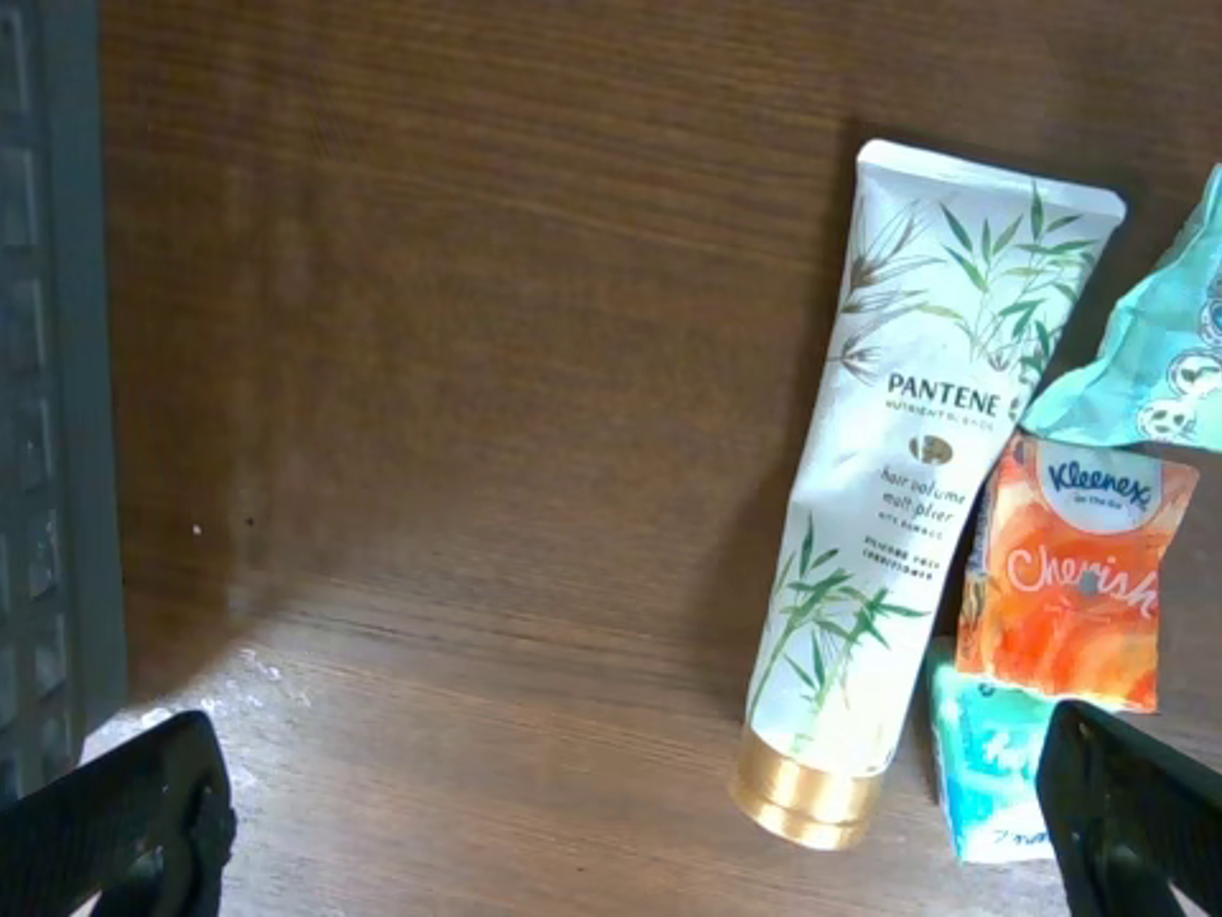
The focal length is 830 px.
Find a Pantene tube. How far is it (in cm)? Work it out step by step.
Position in the image: (978, 238)
Edge pixels: (846, 846), (994, 170)
Span in the image = √((994 - 846)² + (846 - 170)²) = 692 px
Actual span ≈ 21.3 cm
Depth = focal length · actual span / span in the image = 830 · 21.3 / 692 = 25.5 cm
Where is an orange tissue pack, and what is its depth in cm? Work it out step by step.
Position in the image: (1080, 505)
Edge pixels: (1051, 697), (1096, 449)
Span in the image = √((1096 - 1051)² + (697 - 449)²) = 252 px
Actual span ≈ 7.3 cm
Depth = focal length · actual span / span in the image = 830 · 7.3 / 252 = 24.0 cm
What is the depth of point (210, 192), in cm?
28.1
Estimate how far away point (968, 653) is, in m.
0.247
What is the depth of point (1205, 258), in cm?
20.8
